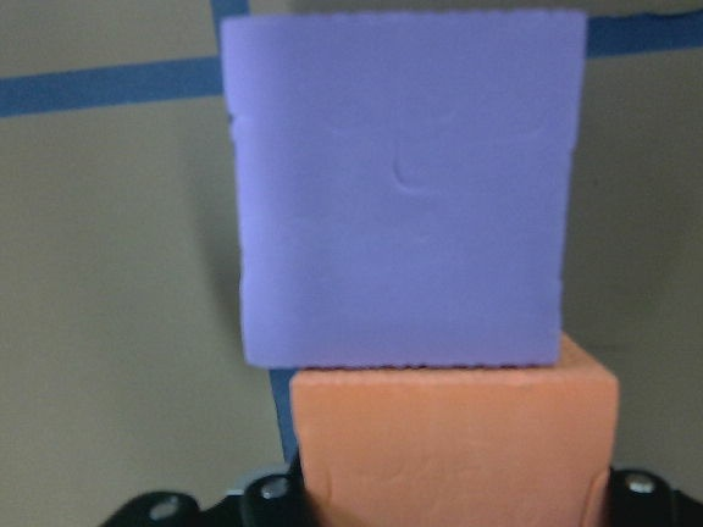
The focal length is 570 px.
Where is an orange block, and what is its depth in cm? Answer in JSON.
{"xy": [450, 470], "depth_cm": 10.4}
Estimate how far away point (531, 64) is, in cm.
9.0
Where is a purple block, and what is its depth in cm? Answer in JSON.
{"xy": [402, 184], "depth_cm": 9.6}
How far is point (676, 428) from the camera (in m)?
0.18
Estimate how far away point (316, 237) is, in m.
0.10
